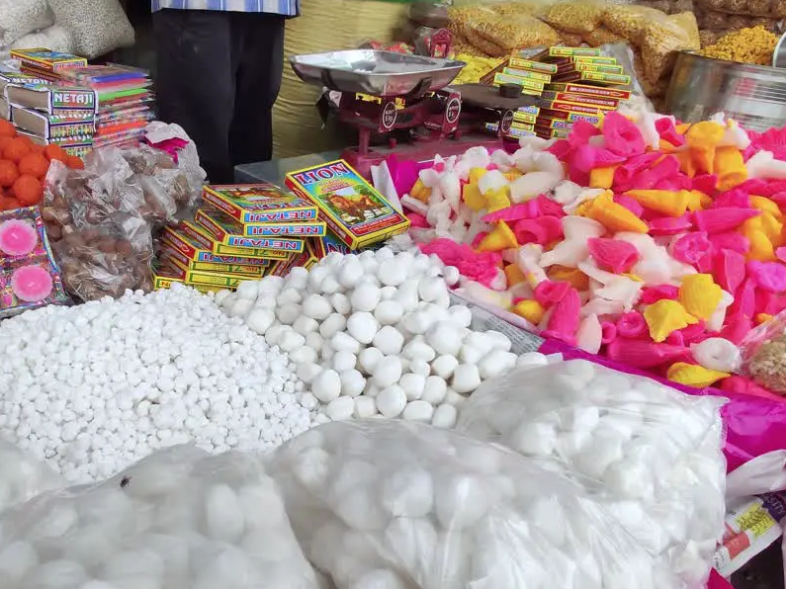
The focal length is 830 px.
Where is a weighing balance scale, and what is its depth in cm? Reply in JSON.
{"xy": [409, 106], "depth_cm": 168.2}
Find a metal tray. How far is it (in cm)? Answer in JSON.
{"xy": [376, 72], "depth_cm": 160.2}
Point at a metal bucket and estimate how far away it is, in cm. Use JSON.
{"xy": [744, 93], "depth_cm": 211.1}
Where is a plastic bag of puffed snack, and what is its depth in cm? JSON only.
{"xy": [473, 546], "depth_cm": 69.7}
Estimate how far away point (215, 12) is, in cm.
166.9
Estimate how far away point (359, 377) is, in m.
1.091
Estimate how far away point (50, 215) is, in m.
1.253
